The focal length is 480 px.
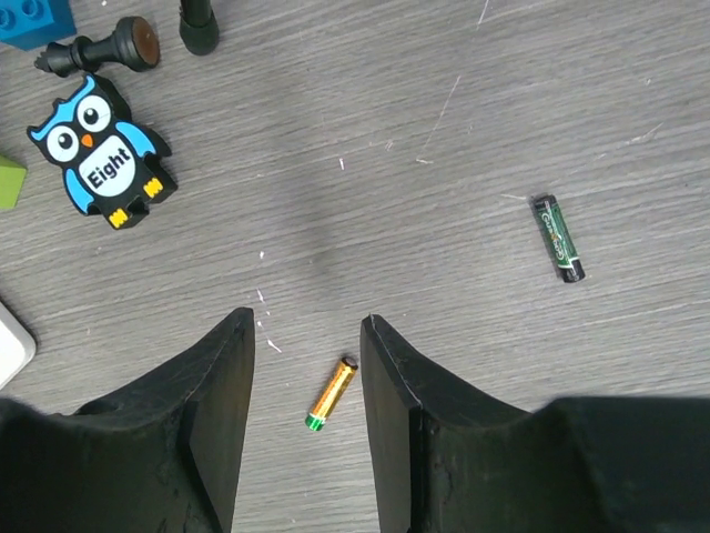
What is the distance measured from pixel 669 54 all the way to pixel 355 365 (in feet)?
0.686

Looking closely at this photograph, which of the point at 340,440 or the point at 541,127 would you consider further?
the point at 340,440

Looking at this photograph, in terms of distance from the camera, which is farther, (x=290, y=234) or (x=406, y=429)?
(x=290, y=234)

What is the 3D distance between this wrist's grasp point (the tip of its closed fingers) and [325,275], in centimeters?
10.6

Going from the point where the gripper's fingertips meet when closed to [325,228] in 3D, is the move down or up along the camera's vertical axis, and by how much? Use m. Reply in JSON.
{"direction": "up", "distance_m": 0.037}

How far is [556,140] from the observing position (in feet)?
0.781

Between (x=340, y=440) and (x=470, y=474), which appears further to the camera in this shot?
(x=340, y=440)

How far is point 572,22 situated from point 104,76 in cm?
23.3

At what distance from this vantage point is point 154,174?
232 millimetres

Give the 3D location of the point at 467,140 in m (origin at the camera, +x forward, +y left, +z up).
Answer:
(0.240, -0.054, 0.062)

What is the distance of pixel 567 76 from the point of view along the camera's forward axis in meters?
0.233

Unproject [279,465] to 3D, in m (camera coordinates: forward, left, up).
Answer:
(0.271, 0.044, -0.114)

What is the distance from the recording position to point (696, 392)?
0.253 metres

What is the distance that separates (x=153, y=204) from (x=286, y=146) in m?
0.080

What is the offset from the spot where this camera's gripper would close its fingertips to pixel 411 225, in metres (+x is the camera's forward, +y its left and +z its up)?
(0.099, -0.043, 0.038)

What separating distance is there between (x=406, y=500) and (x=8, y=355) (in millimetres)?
268

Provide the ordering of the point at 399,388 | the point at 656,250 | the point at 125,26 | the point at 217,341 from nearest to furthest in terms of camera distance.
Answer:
the point at 399,388, the point at 217,341, the point at 125,26, the point at 656,250

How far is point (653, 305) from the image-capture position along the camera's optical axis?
0.814 feet

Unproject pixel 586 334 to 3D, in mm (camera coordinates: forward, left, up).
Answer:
(252, -116, -35)

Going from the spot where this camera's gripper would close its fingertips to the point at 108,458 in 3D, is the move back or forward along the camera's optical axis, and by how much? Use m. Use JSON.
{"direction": "back", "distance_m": 0.103}

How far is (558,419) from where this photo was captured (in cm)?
3.7

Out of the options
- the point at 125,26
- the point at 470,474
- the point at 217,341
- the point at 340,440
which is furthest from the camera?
the point at 340,440

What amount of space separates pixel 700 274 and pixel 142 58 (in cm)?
29.1

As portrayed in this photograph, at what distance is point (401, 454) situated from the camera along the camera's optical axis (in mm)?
77

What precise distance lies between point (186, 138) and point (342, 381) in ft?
0.500

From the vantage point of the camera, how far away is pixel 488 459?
0.049m

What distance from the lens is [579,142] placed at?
0.780 ft
